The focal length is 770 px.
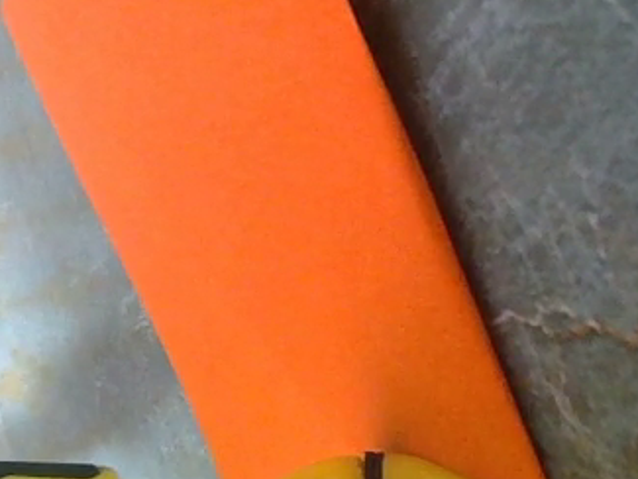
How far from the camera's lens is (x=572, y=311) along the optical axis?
0.065 m

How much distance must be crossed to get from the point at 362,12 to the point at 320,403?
5.5 cm

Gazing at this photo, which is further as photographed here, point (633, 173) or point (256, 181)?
point (256, 181)

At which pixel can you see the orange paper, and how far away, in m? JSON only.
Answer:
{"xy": [236, 134], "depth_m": 0.104}

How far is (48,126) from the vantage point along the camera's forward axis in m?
0.217

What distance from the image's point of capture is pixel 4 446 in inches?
28.28

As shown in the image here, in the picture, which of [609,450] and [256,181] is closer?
[609,450]

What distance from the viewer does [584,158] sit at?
0.059 meters

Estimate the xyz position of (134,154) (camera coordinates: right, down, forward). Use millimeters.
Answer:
(-33, -15, 140)

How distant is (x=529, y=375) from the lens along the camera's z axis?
2.84 inches

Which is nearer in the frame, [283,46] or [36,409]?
[283,46]

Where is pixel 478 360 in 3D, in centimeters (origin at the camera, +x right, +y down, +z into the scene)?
(1.6, 1.2, 7.5)

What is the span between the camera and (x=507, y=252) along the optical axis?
0.228 feet

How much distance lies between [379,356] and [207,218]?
0.142ft

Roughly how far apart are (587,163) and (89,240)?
17.3 centimetres

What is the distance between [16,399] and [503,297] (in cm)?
47.9

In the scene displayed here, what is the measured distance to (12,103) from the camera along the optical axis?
0.251 metres

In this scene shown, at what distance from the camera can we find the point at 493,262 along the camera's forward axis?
7.2 cm
